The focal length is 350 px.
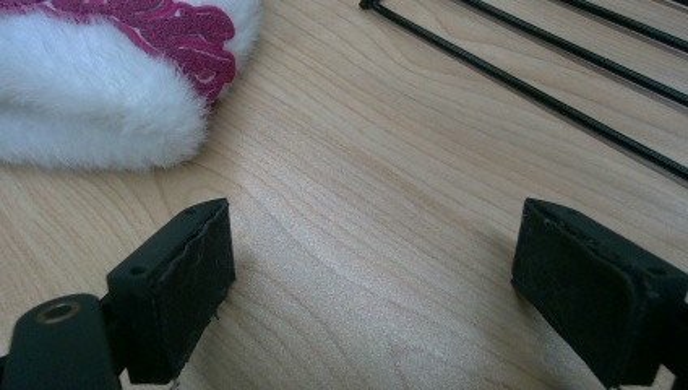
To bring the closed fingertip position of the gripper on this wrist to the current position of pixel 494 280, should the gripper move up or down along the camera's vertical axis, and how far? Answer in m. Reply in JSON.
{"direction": "down", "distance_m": 0.018}

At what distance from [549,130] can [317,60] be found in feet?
0.301

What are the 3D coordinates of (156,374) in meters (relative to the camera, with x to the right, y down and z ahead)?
(-0.033, 0.031, 0.061)

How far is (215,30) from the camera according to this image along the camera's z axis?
11.8 cm

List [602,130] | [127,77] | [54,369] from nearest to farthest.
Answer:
[54,369], [127,77], [602,130]

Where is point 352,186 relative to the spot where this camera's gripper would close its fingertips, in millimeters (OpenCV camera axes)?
(-6, -9, 3)

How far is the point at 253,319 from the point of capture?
0.314 feet

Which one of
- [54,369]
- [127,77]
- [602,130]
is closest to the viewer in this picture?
[54,369]

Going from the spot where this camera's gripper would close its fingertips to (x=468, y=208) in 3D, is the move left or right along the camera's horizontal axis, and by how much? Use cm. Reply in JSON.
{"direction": "right", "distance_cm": 3.0}

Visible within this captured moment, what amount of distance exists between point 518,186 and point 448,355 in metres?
0.058

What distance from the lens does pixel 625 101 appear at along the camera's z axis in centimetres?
13.1

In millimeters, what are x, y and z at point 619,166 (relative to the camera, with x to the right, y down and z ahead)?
(93, -9, 118)

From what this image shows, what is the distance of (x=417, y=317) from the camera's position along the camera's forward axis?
0.313 feet

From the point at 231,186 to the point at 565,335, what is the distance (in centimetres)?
9.8

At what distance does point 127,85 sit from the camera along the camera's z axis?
0.102m

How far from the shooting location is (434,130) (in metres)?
0.126

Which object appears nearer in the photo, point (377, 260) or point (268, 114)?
point (377, 260)

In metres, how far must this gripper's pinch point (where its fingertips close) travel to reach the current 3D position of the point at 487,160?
0.045

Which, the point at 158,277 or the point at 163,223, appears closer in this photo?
the point at 158,277

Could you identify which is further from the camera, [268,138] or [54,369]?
[268,138]

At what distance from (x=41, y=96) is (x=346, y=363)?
11.2cm

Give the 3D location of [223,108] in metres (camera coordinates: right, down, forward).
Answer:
(-0.045, -0.032, 0.132)

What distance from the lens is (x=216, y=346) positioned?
9.2 centimetres

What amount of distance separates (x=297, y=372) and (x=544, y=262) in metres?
0.064

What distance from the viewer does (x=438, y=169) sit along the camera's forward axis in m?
0.118

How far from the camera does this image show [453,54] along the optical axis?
144mm

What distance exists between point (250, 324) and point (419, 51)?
12.1 cm
